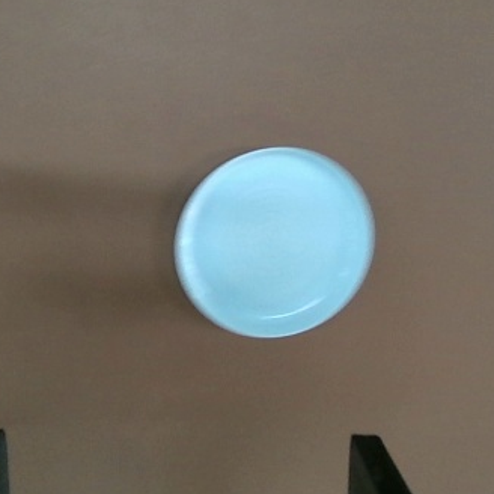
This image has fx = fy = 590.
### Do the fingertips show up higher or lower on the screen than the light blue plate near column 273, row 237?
lower

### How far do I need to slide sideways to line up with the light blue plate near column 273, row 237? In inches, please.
right by 2.5 in

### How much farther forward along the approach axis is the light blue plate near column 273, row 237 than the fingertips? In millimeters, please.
403 mm

